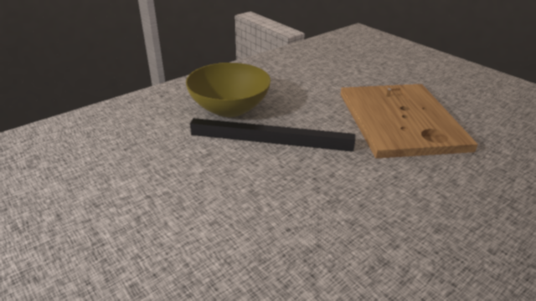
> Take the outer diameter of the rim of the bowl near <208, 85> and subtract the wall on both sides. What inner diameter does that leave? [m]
0.134
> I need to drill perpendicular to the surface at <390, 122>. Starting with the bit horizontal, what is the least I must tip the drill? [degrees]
90
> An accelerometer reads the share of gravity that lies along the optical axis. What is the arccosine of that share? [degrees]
55
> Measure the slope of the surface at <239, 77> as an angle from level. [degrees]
57
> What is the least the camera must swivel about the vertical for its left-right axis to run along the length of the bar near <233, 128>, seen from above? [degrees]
9
